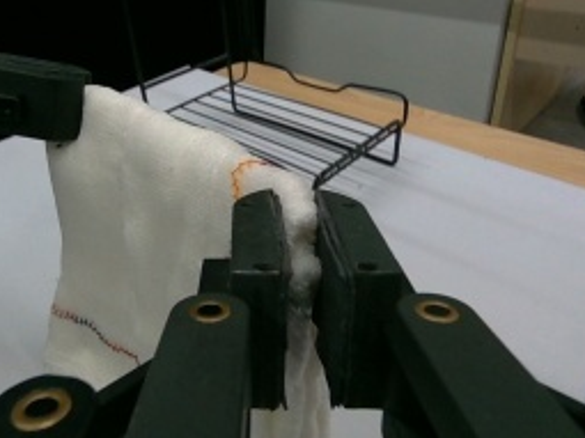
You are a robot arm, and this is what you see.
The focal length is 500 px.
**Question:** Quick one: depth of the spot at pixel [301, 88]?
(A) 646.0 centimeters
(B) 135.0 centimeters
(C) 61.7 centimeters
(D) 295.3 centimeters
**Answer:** C

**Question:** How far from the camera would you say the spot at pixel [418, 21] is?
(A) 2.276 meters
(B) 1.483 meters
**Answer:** B

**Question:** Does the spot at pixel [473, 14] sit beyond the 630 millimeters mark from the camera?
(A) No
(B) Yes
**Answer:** B

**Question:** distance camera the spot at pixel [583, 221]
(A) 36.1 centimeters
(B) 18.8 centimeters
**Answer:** A

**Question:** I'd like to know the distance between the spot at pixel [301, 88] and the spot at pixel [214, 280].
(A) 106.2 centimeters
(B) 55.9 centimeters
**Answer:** B

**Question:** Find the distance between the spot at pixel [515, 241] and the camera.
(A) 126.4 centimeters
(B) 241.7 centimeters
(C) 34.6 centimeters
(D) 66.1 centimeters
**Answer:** C

